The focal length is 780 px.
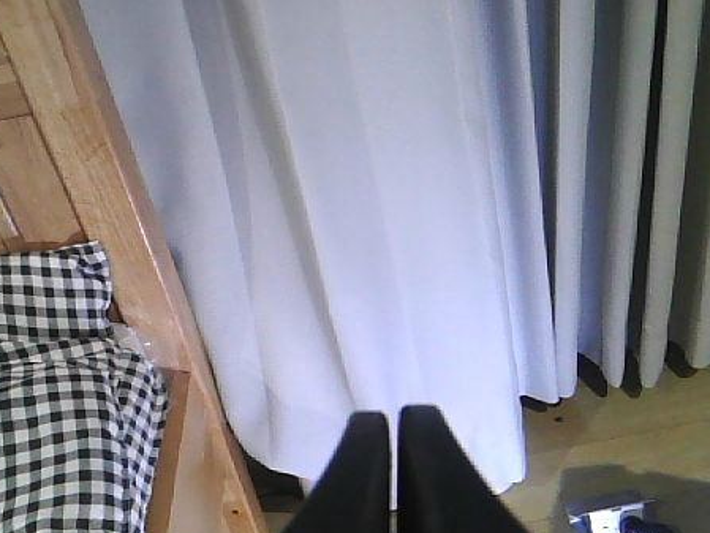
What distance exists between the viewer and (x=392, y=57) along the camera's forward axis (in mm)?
882

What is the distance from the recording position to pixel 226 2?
32.81 inches

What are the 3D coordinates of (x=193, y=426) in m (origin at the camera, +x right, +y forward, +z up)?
(-0.189, 0.934, -0.188)

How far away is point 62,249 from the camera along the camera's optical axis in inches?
33.87

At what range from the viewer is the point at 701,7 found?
973mm

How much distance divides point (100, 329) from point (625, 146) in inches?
28.32

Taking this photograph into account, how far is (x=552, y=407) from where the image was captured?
135.7 cm

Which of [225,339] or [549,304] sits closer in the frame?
[225,339]

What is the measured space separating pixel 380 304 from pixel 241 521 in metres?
0.38

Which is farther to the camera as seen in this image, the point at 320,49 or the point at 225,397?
the point at 225,397

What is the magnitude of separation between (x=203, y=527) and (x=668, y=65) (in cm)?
80.2

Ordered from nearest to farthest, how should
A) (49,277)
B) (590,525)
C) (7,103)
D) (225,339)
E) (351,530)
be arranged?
(351,530) < (7,103) < (49,277) < (225,339) < (590,525)

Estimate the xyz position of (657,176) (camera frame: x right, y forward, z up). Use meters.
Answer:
(0.424, 1.087, 0.127)

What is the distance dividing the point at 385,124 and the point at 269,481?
2.057 ft

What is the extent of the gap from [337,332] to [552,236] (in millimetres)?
383

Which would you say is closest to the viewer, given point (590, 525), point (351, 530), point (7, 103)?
point (351, 530)

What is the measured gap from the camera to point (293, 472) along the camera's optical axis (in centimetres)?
104.6

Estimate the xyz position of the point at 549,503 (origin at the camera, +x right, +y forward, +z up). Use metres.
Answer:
(0.299, 1.199, -0.365)

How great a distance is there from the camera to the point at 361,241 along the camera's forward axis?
0.96 m

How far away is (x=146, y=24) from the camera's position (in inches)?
34.63

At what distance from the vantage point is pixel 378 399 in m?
1.04

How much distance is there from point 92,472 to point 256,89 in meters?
0.43
